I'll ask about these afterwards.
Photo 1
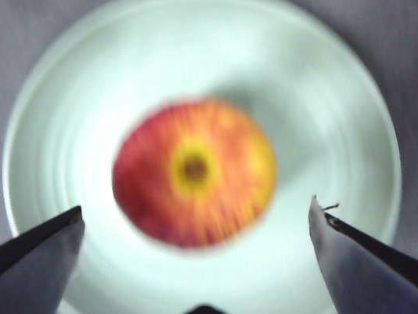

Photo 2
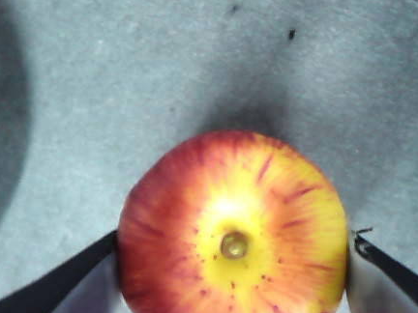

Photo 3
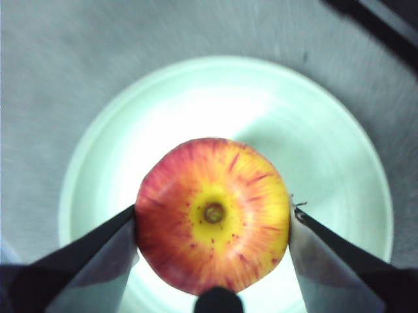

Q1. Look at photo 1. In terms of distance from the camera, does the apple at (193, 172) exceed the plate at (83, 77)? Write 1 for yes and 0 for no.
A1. 0

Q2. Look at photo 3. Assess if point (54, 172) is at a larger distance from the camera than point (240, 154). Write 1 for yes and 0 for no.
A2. 1

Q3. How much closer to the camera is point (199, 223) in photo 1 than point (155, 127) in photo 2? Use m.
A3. 0.039 m

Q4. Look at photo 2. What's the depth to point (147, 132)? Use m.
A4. 0.179 m

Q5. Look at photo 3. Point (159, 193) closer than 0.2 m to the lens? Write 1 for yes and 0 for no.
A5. 1

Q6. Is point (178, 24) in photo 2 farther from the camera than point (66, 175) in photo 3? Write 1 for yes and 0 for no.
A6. 0

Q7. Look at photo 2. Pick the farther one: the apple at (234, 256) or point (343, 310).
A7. point (343, 310)

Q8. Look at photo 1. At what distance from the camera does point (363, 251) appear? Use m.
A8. 0.101 m

